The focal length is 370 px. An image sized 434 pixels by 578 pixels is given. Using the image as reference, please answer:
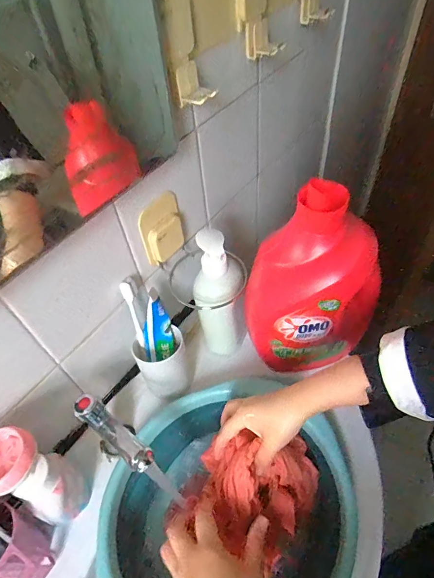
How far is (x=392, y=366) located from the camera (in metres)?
0.36

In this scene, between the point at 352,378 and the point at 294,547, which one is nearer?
the point at 352,378

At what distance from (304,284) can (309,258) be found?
0.04 m

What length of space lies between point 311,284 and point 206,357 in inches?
9.53

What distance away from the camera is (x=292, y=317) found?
0.45 metres

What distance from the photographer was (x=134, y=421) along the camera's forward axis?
1.786 ft

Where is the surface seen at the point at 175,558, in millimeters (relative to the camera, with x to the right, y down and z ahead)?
(-40, 262, 350)

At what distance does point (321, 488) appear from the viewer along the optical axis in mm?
456

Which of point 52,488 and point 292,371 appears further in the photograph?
point 292,371

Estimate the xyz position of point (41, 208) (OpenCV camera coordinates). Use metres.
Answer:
(-0.279, -0.126, 0.615)

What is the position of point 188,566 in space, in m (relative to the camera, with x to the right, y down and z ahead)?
(-0.026, 0.255, 0.330)

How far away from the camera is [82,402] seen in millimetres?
447

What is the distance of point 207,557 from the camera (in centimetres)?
32.9

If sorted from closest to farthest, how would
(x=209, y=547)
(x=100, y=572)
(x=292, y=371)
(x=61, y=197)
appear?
(x=209, y=547), (x=100, y=572), (x=292, y=371), (x=61, y=197)

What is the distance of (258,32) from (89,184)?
0.30m

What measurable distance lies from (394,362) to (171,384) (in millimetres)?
298

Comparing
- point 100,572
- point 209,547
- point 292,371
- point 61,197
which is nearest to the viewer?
point 209,547

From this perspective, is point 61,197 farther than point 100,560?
Yes

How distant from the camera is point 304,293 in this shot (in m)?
0.43

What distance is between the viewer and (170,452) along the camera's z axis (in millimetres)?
517

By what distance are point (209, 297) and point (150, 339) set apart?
0.10 m

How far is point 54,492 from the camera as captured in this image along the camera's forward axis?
1.360 feet

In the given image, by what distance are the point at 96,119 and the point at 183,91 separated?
16.1 centimetres
